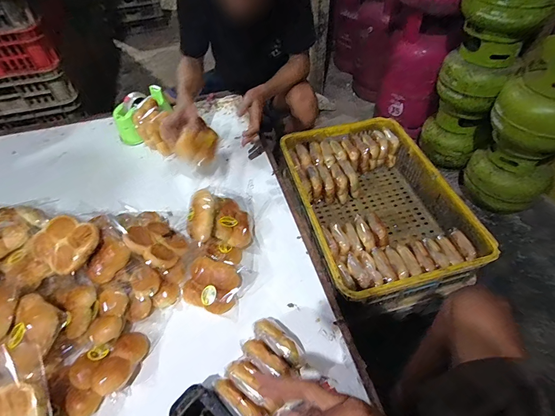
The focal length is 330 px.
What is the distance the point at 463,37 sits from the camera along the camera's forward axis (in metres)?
1.054

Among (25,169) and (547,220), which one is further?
(547,220)

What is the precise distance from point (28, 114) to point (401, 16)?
1456 mm

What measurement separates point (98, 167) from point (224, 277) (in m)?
0.587

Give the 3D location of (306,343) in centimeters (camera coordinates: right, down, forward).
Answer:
(6.1, 27.9, 67.3)

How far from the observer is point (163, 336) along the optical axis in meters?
0.685

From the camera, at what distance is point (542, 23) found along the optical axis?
33.51 inches

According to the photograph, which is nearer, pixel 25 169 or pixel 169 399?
pixel 169 399

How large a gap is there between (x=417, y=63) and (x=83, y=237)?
1.281 m

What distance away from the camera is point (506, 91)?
0.935 meters

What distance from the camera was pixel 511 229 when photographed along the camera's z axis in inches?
44.43

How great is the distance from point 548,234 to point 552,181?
8.17 inches

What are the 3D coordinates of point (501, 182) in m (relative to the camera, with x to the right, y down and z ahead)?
(0.758, -0.087, 1.068)

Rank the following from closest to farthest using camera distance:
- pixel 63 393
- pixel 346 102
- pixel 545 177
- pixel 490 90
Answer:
1. pixel 63 393
2. pixel 490 90
3. pixel 545 177
4. pixel 346 102

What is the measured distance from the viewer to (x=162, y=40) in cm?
219.7

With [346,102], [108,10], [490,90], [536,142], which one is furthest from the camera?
[108,10]

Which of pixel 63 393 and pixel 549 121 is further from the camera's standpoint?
pixel 549 121

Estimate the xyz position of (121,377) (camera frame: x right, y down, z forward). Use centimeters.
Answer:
(-28.5, 31.2, 61.9)

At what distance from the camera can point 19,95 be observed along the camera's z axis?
1215mm

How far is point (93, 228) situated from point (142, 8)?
6.910 ft

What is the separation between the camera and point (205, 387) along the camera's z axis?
1.760ft

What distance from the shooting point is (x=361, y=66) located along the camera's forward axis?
5.330ft

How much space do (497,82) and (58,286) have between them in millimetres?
1315
